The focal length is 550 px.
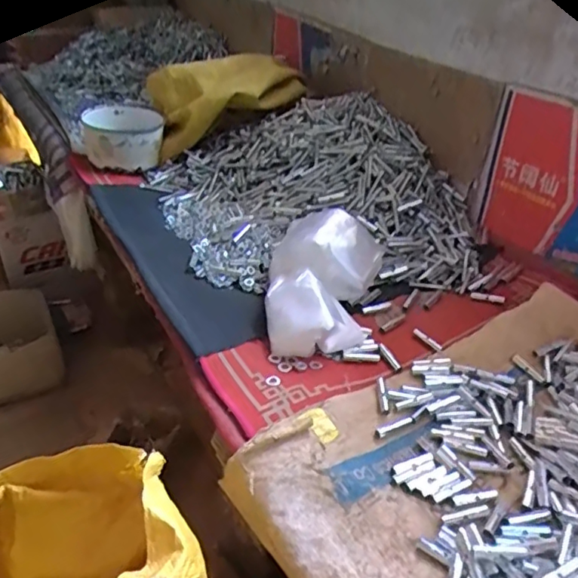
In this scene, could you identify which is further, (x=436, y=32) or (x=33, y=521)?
(x=436, y=32)

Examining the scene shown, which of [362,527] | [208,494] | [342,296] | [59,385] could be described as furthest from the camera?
[59,385]

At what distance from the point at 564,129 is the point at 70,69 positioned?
1.176 metres

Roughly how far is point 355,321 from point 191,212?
36.3cm

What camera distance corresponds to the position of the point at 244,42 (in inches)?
48.98

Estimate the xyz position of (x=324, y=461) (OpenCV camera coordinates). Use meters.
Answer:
(0.033, 0.160, 0.512)

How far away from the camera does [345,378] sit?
23.71 inches

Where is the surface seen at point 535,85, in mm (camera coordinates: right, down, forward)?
(326, -269, 729)

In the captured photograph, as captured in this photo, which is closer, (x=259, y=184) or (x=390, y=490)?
(x=390, y=490)

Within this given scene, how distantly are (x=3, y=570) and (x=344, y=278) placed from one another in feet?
1.570

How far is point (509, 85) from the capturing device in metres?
0.753

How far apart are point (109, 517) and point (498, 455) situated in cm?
37.7

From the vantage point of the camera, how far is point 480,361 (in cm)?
63.6

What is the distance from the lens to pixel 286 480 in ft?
1.626

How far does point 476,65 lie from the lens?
790mm

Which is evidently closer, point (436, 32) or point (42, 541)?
point (42, 541)

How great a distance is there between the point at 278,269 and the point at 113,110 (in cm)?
54.6

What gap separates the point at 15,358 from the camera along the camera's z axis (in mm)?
1089

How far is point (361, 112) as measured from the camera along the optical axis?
950 mm

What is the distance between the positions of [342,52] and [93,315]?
2.632ft

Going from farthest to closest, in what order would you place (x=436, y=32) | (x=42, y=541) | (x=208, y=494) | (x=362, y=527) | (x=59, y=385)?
(x=59, y=385) > (x=208, y=494) > (x=436, y=32) > (x=42, y=541) > (x=362, y=527)

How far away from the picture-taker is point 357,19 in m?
0.989

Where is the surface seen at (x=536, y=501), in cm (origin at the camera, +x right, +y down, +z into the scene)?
(22.3, 19.1, 49.6)
